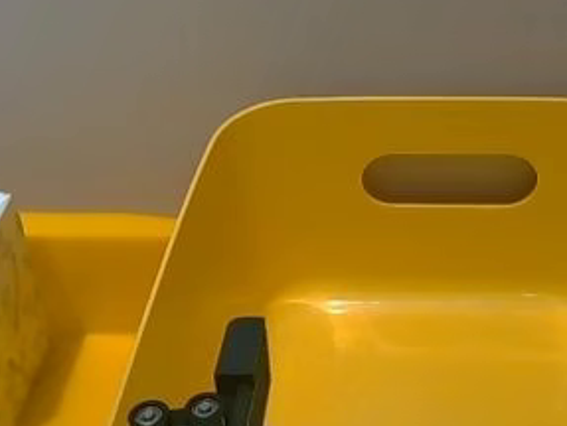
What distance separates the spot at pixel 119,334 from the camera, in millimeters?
399 mm
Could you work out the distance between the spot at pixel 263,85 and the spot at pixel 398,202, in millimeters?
87 mm
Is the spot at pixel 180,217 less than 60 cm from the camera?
Yes
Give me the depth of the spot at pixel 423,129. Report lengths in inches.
13.4 in
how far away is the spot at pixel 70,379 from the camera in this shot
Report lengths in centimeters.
38.3 cm
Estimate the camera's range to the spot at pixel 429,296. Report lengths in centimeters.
39.4 cm
